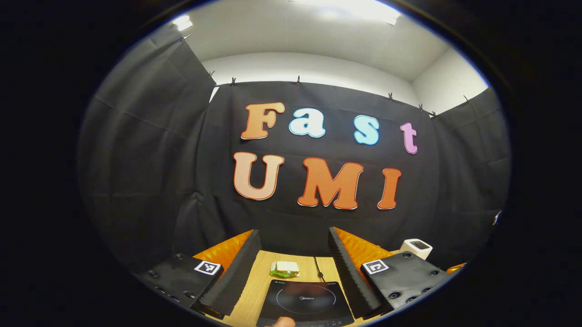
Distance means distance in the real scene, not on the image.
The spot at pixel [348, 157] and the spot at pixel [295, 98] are 58.6 centimeters apart.
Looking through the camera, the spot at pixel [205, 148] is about 82.1 centimeters away.
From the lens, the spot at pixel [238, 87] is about 97.8 centimeters away.
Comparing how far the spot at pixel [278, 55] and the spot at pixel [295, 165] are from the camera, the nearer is the spot at pixel [295, 165].
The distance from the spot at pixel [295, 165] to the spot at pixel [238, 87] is 87.4 centimeters.
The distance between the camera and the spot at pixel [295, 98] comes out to 92.9 centimeters.
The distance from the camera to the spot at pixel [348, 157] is 79.2 centimeters.
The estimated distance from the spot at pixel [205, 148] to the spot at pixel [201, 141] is 6.8 centimeters.
